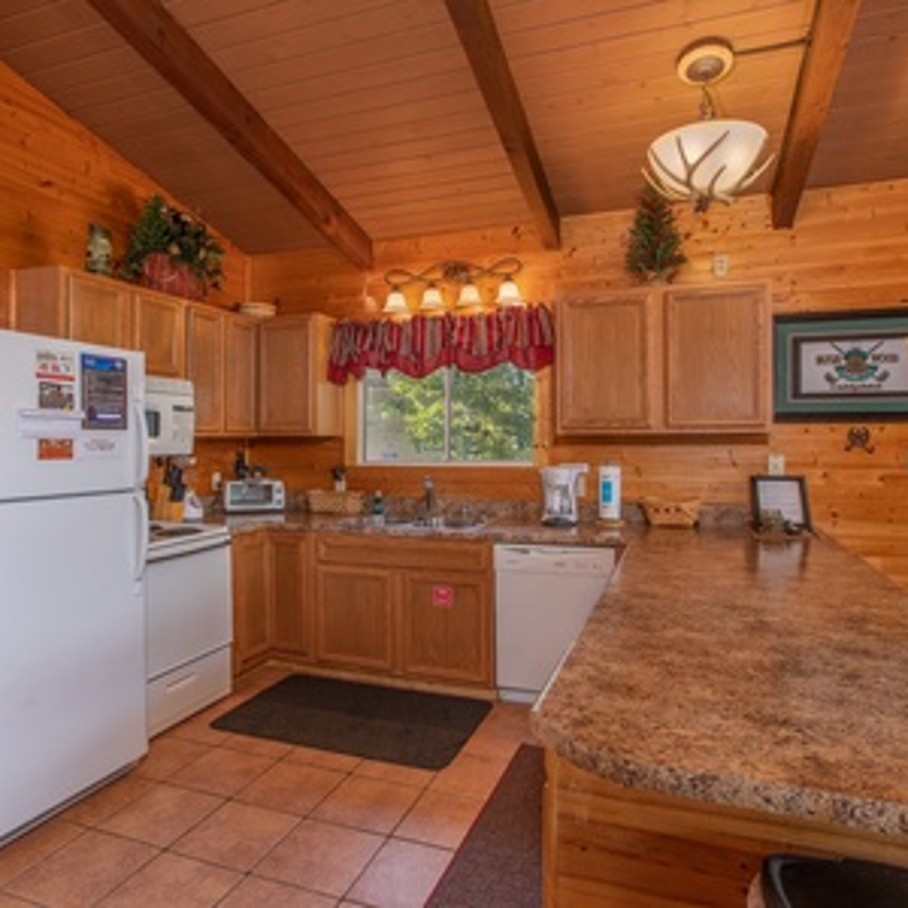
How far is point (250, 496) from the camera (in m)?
4.156
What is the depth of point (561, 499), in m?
3.727
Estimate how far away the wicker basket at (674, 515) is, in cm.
357.6
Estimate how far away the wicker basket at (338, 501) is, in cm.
425.8
